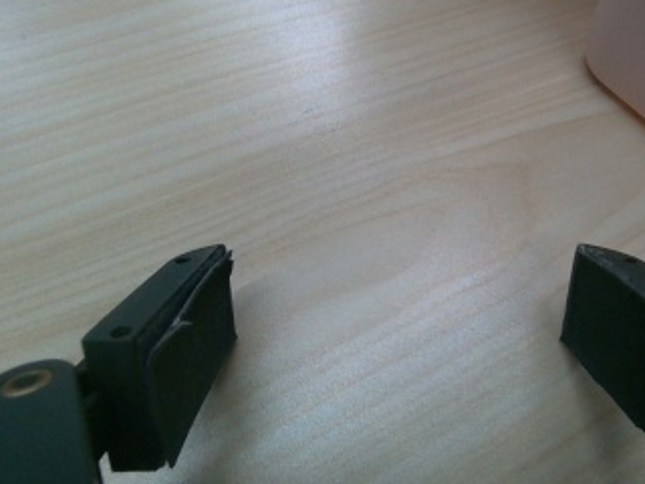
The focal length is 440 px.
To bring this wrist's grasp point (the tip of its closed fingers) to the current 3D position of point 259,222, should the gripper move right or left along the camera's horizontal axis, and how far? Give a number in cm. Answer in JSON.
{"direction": "left", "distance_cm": 3.6}

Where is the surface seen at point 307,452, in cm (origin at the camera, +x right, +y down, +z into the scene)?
(-0.3, 4.4, 9.2)

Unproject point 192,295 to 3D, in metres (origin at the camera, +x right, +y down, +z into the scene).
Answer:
(-0.021, 0.009, 0.074)

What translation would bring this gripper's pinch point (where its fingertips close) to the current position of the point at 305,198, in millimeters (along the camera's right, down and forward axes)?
(-23, -20, 11)

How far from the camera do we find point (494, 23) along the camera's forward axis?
15.6cm

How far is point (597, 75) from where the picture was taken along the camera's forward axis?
0.452 ft

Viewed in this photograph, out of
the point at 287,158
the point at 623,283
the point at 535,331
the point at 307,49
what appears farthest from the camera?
the point at 307,49

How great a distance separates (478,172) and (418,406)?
0.068 metres

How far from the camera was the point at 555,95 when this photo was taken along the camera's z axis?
0.137 meters

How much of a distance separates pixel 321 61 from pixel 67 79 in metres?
0.085

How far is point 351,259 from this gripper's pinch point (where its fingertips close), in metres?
0.011

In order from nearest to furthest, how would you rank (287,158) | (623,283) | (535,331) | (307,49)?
(623,283)
(535,331)
(287,158)
(307,49)

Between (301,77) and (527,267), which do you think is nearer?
(527,267)

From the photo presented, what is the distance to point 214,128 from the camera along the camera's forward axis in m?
0.138

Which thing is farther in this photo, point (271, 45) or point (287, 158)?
point (271, 45)

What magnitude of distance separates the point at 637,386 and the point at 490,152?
0.256 ft

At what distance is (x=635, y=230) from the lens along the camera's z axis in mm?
112

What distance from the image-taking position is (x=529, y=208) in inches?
4.61

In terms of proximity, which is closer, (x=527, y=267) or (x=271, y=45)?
(x=527, y=267)

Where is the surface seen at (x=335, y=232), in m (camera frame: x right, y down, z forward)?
(0.004, -0.002, 0.117)

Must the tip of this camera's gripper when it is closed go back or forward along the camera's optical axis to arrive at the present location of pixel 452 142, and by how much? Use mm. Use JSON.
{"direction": "forward", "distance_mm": 18}

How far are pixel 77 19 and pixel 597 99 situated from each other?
0.186 metres

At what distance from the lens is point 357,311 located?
4.18 inches

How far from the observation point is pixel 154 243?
0.391ft

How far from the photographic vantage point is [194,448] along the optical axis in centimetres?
9.4

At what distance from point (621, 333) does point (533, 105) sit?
0.293 ft
